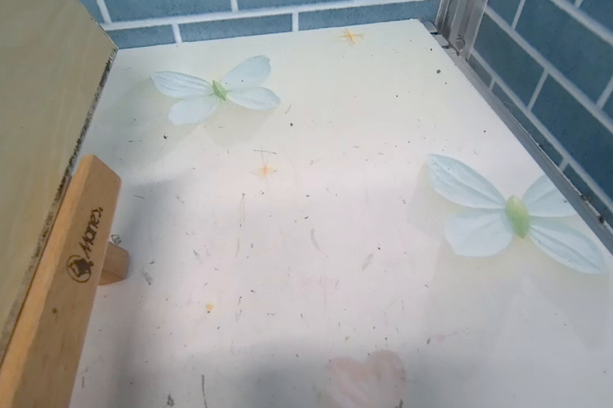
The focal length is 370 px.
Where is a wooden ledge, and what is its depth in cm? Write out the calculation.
Position in the image: (34, 351)
Edges: (4, 357), (73, 383)
Apparent size = sqrt((73 - 4)^2 + (383 - 357)^2) = 74 px
Physical size ≈ 2.3 cm
Depth = focal length * physical size / apparent size = 370 * 2.3 / 74 = 11.5 cm
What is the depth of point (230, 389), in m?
0.169
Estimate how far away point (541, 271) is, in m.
0.206
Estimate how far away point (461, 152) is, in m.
0.266
